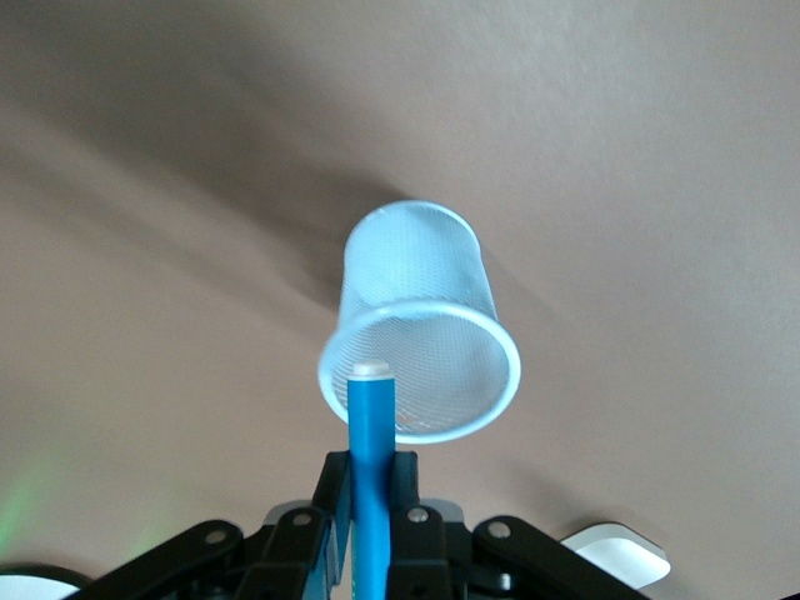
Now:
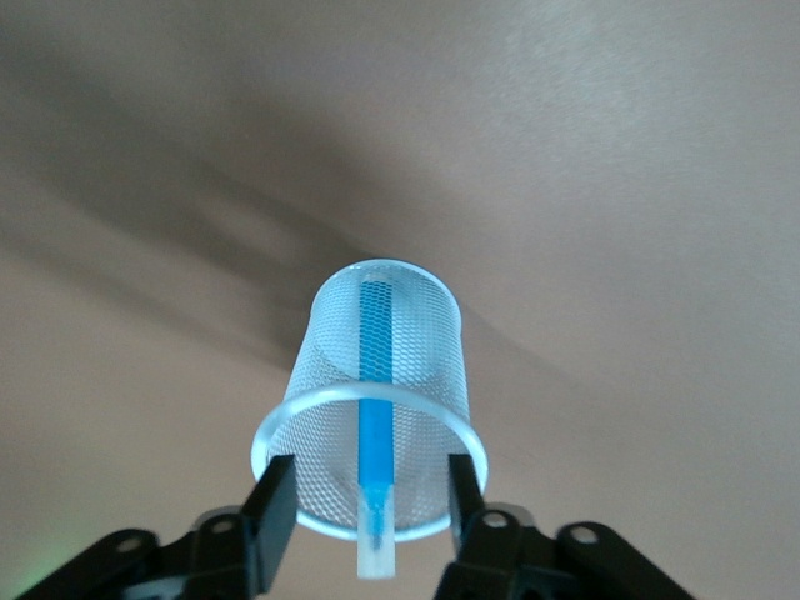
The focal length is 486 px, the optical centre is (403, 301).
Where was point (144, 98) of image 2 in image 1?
[220, 25]
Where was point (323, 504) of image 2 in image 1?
hidden
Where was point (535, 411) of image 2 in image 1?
[531, 348]
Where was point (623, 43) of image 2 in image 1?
[657, 26]
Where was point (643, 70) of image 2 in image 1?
[669, 53]
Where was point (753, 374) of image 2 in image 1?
[712, 324]
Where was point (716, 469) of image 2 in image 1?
[670, 405]
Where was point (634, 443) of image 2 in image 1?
[608, 380]
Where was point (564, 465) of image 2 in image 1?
[547, 398]
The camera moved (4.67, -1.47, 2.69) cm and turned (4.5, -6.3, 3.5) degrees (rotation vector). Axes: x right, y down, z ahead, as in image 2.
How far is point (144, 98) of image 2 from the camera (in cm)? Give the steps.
In image 1: (220, 25)
Lens distortion: small
Corrected for the turn = (220, 25) rotated by (-4.5, 6.3, -3.5) degrees = (271, 91)
Shift in x = 271 - 144 = 127 px
Pixels from centre = 271 - 403 = -132 px
Depth = (focal length * move right - pixels from centre * move ahead) / shift = (486 * 4.67 - (-132) * 2.69) / 127 = (2269.62 - (-355.08)) / 127 = 2624.7 / 127 = 20.7 cm
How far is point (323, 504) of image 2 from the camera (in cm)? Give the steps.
In image 1: hidden, so can't triangulate
Estimated depth: about 20.9 cm
